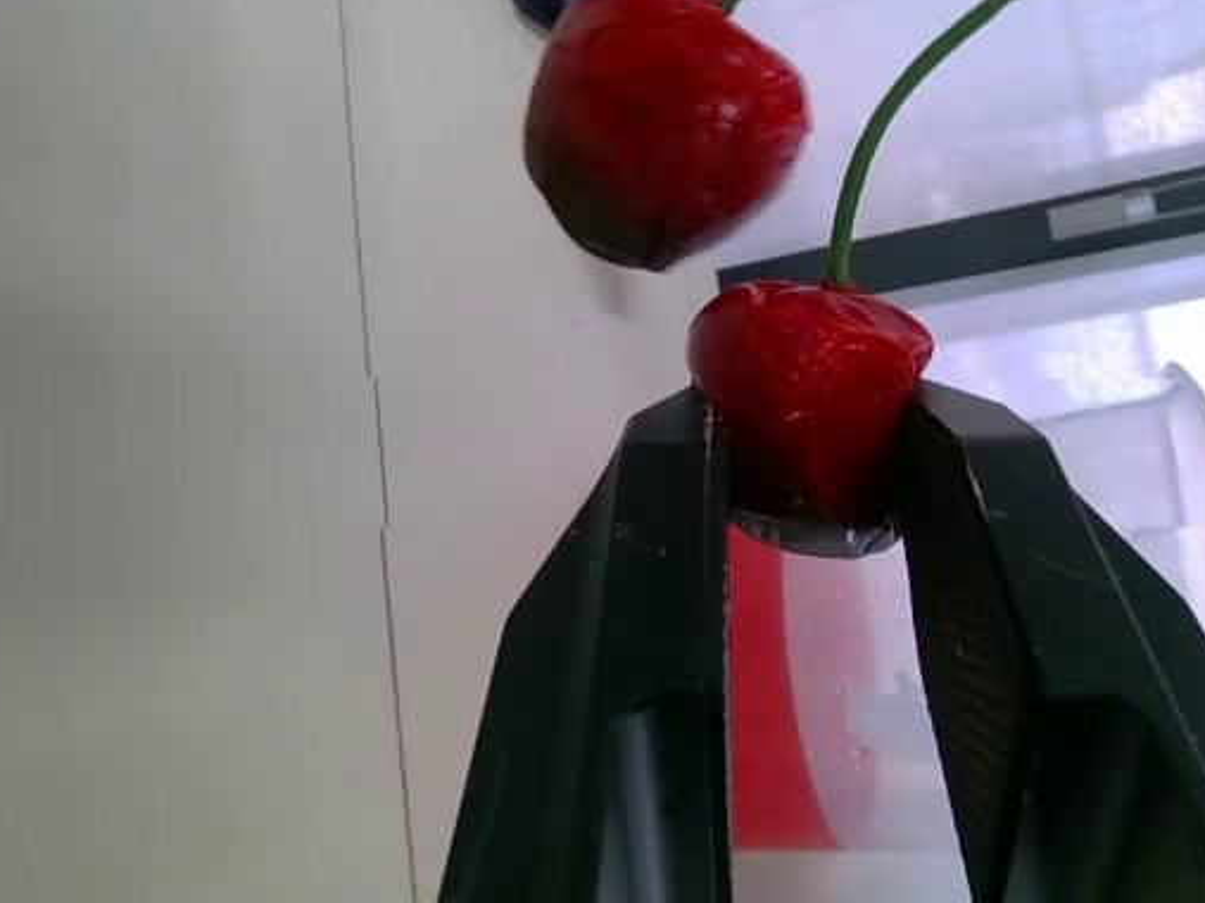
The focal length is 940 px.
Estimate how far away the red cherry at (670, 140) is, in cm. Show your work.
Real size ≈ 2.6 cm
Edges: (557, 27), (745, 215)
Apparent size = √((745 − 557)² + (215 − 27)²) = 266 px
Distance = focal length × real size / apparent size = 940 × 2.6 / 266 = 9.2 cm
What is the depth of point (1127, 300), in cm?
71.5
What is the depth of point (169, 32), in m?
0.243
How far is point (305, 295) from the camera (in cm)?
27.2
